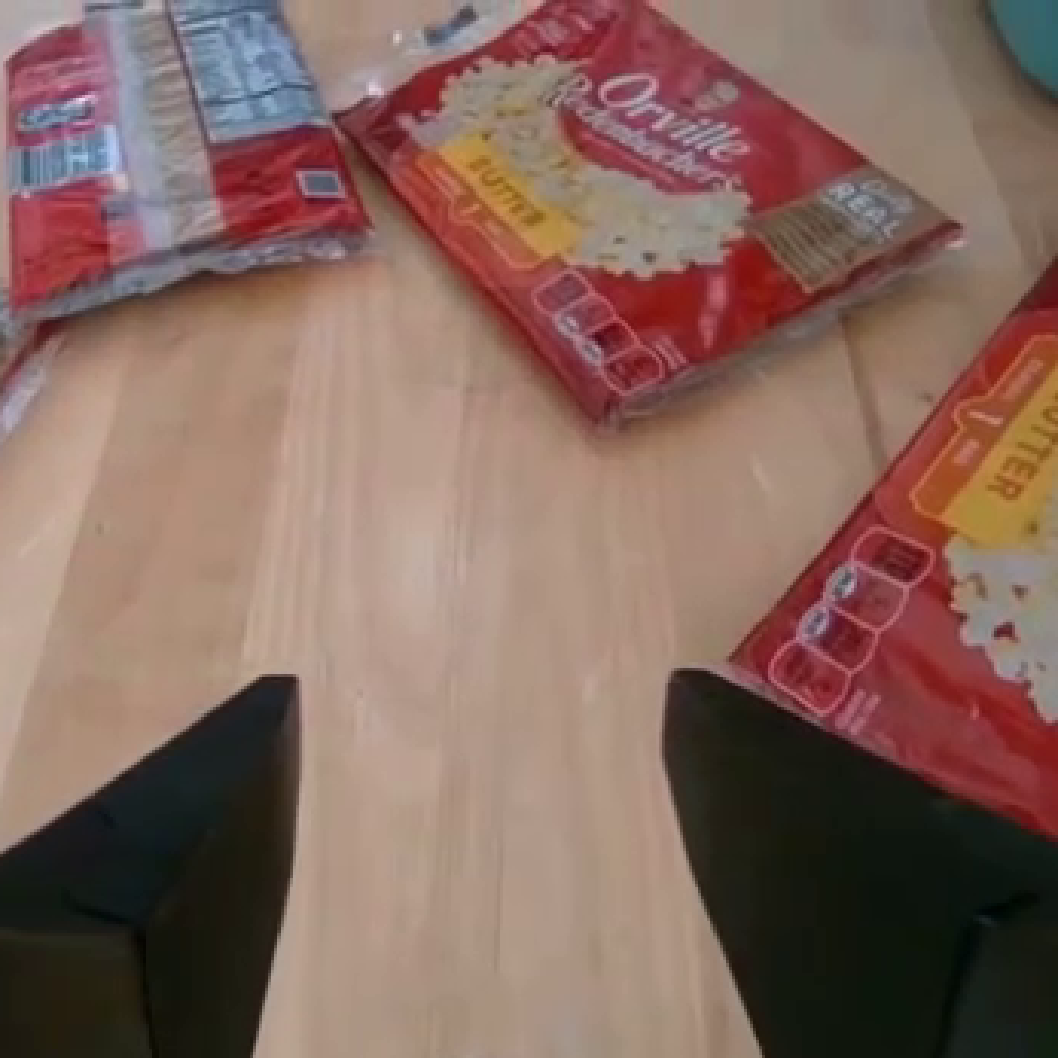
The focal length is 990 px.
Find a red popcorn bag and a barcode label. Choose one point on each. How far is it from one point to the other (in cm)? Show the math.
Red popcorn bag: pixel (663, 218), depth ≈ 25.3 cm
Barcode label: pixel (77, 157), depth ≈ 30.2 cm
Gap in the image plane ≈ 17.0 cm
Depth gap = 30.2 - 25.3 = 4.9 cm
Distance = √(gap in the image plane² + depth gap²) = √(17.0² + 4.9²) = 17.7 cm
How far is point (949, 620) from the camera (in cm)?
18.2
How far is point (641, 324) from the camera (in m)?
0.236
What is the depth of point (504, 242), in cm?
25.9
